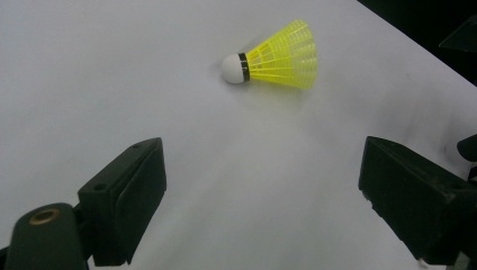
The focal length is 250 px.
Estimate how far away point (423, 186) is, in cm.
6.7
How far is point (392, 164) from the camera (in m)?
0.08
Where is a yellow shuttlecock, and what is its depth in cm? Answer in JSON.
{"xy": [276, 55], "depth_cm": 21.7}
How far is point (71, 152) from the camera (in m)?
0.17
